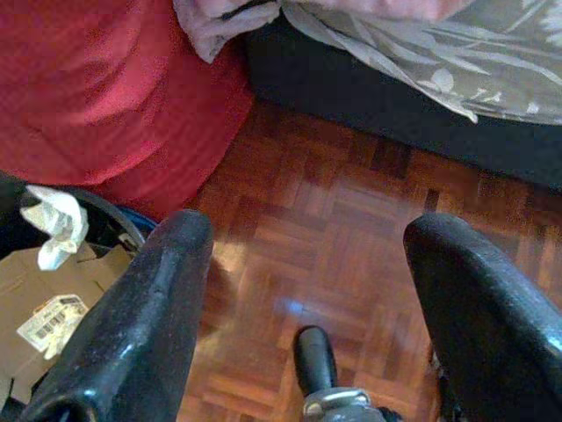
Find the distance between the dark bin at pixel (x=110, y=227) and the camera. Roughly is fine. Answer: 45 cm
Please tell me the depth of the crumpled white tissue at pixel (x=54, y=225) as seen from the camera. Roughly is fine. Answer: 39 cm
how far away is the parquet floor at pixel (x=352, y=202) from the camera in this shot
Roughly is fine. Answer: 72 cm
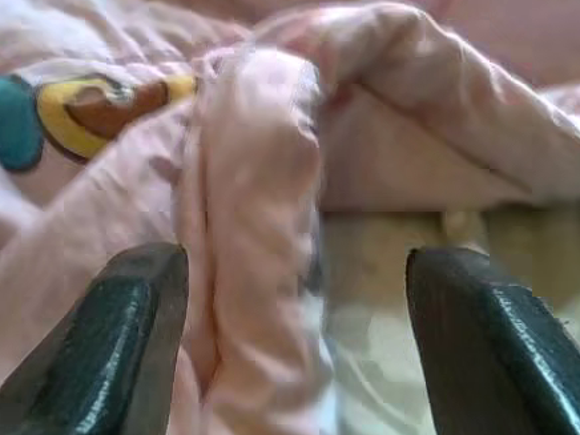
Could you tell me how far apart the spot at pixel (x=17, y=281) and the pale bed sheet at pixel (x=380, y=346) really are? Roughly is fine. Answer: 15 cm
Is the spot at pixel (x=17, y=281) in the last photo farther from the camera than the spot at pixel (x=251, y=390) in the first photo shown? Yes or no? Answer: no
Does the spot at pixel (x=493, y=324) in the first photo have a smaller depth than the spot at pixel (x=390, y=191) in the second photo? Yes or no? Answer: yes
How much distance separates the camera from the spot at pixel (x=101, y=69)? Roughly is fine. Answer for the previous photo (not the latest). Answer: 31 cm
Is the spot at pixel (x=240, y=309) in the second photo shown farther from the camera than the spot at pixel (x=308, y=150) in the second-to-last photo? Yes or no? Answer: no
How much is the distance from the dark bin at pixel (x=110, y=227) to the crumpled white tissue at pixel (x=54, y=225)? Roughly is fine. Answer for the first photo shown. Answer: 7 cm
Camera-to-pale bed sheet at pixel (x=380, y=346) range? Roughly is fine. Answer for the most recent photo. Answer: 23 cm
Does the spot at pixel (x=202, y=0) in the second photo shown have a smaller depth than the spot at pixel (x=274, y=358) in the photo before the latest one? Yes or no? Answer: yes
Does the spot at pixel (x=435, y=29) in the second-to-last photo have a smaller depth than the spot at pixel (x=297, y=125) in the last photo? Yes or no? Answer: no
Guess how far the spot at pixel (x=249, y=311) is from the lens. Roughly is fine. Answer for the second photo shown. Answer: 19 cm
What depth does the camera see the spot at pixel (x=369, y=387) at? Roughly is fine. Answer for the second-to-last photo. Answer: 64 cm
